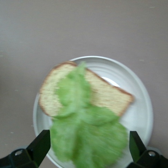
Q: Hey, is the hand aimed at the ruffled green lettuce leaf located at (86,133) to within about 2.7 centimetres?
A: yes
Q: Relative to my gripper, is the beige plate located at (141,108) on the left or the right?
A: right
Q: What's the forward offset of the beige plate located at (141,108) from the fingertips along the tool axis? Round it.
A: 6 centimetres
